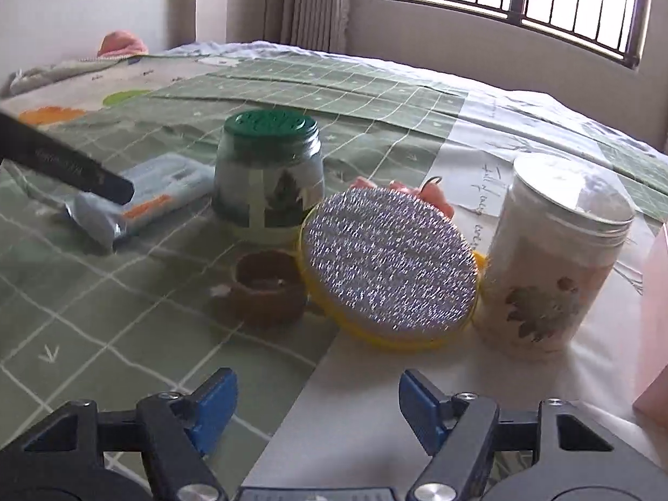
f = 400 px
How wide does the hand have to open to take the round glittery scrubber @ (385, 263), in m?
0.106 meters
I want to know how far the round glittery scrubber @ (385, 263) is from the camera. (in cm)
21.5 centimeters
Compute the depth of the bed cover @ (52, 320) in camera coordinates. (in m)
0.199 meters
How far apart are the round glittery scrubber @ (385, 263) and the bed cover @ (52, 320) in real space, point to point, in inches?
7.7 inches
